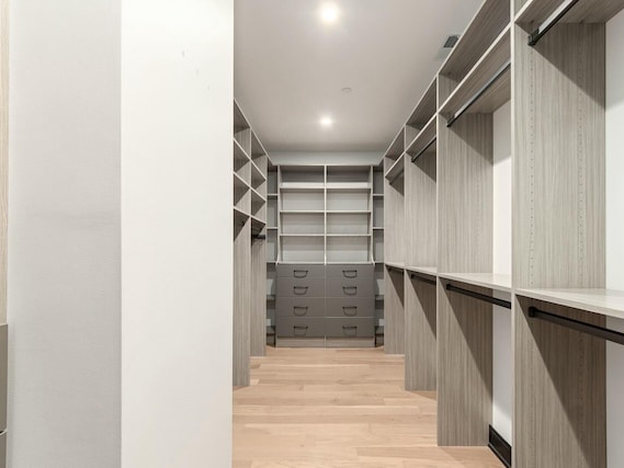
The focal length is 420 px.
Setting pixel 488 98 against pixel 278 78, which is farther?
pixel 278 78

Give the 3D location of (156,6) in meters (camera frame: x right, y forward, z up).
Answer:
(-0.31, 0.85, 0.45)

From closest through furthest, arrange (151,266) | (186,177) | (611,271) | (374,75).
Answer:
(151,266), (186,177), (611,271), (374,75)

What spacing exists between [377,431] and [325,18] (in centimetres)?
244

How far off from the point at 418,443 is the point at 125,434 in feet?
6.82

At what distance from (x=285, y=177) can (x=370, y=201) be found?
116cm

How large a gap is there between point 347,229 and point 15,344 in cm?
477

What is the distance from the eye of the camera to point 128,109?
0.74 m

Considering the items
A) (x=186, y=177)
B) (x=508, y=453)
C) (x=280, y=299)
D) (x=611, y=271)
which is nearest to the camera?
(x=186, y=177)

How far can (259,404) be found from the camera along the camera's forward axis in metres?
3.02

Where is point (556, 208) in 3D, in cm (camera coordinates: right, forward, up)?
(83, 140, 9)

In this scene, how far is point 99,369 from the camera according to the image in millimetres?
716

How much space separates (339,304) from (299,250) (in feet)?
3.15

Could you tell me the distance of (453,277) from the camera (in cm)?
208

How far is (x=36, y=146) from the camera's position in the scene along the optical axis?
2.43ft

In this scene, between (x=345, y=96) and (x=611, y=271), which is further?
(x=345, y=96)

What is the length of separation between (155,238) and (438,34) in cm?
235

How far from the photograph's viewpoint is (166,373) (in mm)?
883

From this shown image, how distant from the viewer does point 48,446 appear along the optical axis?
73 centimetres

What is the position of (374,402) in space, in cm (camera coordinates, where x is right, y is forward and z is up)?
(45, 304, -123)

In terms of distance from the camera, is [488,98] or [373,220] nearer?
[488,98]

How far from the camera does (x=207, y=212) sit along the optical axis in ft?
3.76

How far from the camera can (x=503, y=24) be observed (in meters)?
1.92
